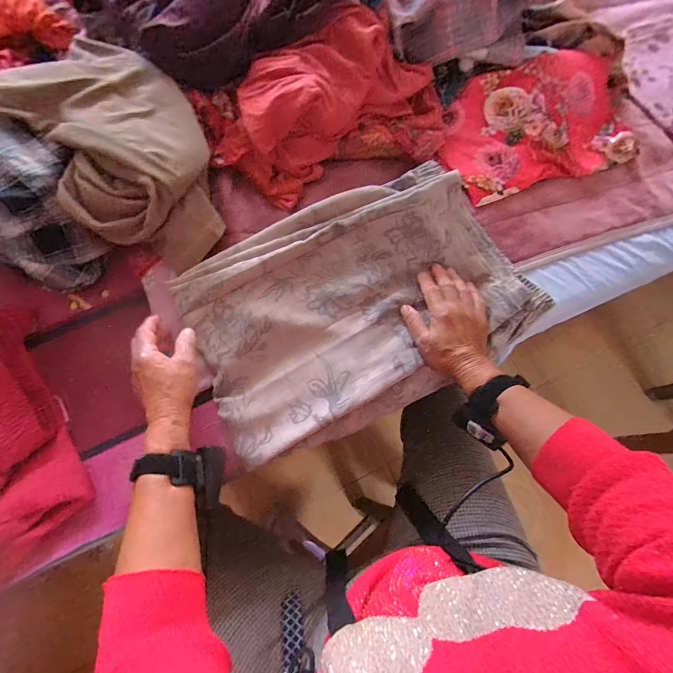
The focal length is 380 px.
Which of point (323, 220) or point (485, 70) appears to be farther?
point (485, 70)

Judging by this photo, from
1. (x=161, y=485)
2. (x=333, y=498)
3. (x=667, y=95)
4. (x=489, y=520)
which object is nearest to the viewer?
(x=161, y=485)

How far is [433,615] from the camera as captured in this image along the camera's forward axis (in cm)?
33.0

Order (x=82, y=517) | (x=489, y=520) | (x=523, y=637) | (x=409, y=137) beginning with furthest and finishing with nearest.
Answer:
(x=409, y=137), (x=489, y=520), (x=82, y=517), (x=523, y=637)

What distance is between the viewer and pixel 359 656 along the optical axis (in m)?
0.29

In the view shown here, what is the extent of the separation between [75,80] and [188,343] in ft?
1.26

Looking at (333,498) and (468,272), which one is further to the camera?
(333,498)

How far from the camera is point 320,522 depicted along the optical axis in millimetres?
980

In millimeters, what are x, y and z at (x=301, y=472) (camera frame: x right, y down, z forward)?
(-97, 371, 1022)

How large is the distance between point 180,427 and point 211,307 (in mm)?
166

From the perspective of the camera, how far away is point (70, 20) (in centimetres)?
67.8

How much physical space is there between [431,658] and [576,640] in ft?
0.34

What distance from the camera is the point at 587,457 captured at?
1.260ft

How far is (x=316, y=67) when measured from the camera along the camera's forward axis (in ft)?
1.90

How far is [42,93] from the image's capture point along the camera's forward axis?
18.89 inches

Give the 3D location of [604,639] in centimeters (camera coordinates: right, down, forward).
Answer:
(16.7, 19.0, 23.9)

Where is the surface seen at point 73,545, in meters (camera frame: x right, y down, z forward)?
(-0.305, 0.243, 0.417)

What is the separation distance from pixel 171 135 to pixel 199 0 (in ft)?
0.71

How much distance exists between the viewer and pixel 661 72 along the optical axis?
767 millimetres

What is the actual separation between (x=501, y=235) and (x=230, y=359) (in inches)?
20.06

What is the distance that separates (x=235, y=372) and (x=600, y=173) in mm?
672

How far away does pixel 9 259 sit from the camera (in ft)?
1.56

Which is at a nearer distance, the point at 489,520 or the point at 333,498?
the point at 489,520
